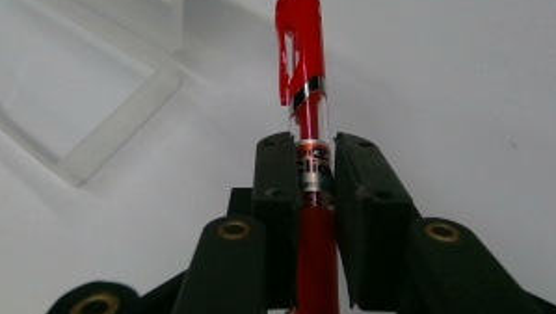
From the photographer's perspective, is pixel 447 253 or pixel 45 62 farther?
pixel 45 62

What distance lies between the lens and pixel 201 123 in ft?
0.615

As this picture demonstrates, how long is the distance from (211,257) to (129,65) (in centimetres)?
17.1

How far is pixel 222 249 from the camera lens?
0.211ft

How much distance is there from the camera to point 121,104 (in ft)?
0.638

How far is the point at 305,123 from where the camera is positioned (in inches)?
3.83

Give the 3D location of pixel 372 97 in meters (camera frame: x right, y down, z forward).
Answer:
(0.044, -0.028, 0.188)

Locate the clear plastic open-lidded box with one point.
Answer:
(38, 52)

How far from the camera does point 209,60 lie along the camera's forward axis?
0.205 metres

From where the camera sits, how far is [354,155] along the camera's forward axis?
0.288 ft

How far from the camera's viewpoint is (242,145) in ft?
0.593

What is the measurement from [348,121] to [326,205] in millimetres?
100

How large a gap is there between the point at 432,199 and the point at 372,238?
0.340 feet

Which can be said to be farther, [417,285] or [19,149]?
[19,149]

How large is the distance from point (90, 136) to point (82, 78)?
0.121ft

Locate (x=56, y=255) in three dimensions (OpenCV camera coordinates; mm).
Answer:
(-89, 40, 164)

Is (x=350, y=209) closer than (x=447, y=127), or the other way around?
(x=350, y=209)

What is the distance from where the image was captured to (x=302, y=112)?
10.0cm
